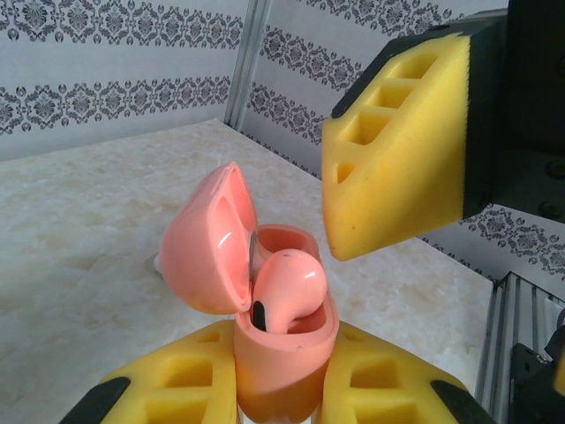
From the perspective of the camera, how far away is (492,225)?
667 millimetres

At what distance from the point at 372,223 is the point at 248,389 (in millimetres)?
46

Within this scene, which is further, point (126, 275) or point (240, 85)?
point (240, 85)

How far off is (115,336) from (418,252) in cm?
52.2

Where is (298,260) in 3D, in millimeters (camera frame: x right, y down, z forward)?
(5, 9, 71)

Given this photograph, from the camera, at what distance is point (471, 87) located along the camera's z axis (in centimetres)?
9.3

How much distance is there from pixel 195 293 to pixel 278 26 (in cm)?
84.1

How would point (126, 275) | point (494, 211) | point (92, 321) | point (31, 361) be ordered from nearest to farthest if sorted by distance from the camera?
point (31, 361), point (92, 321), point (126, 275), point (494, 211)

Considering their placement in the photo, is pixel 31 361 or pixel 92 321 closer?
pixel 31 361

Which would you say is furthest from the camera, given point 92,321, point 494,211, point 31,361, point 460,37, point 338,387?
point 494,211

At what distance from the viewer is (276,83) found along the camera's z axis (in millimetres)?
831

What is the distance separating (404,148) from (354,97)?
0.025 meters

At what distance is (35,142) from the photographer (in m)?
0.556

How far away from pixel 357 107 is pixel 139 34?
2.112ft

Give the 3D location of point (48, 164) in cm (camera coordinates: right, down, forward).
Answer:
(-35.8, -7.9, 54.1)

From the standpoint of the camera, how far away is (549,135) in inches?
4.03

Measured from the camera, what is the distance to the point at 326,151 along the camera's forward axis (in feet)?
0.298

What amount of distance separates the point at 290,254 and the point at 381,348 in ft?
0.090

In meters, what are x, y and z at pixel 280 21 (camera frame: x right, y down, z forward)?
(0.008, -0.433, 0.773)

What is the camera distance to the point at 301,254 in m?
0.072

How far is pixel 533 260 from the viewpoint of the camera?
0.646 metres

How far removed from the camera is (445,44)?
0.297 ft

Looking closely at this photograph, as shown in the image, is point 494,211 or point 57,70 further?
point 494,211
